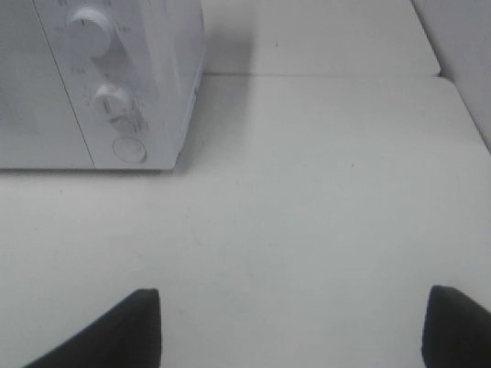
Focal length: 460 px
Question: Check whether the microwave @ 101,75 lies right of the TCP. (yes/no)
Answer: no

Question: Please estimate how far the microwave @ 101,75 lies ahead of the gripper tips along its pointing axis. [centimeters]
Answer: 37.1 cm

